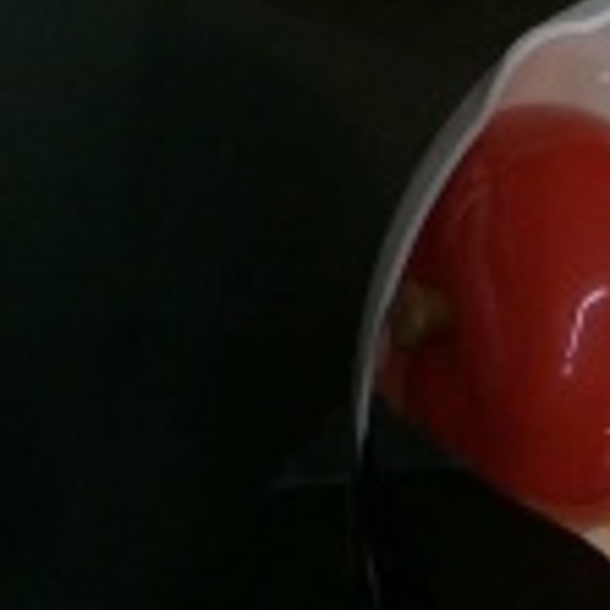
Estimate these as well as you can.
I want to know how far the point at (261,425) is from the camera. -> 8.5 in.
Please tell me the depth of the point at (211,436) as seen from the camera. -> 8.3 in.
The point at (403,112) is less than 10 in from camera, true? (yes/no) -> Yes.
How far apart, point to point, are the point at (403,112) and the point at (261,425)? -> 2.7 in.
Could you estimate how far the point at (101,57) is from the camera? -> 7.3 in.
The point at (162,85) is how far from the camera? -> 7.5 in.
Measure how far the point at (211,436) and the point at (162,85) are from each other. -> 2.5 in.
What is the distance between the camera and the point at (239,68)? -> 7.8 in.
